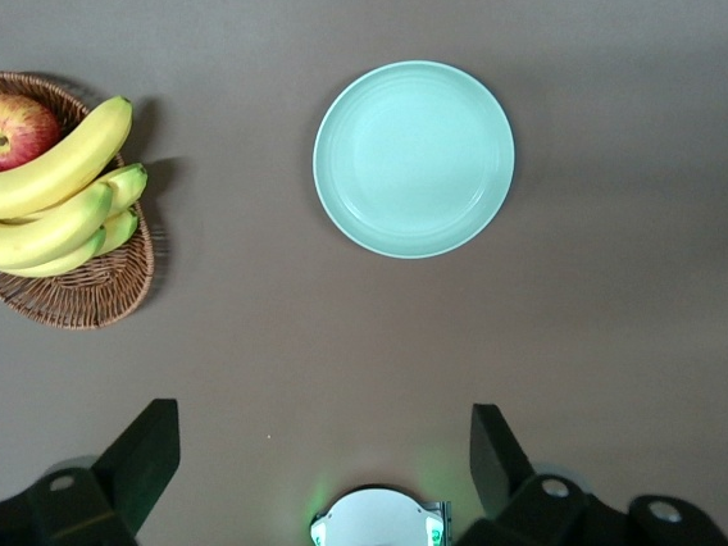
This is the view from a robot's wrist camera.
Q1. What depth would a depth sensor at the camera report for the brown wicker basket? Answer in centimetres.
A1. 57.1

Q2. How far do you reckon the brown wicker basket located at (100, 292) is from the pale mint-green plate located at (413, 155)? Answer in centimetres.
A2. 38.8

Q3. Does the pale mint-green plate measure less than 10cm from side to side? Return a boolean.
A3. False

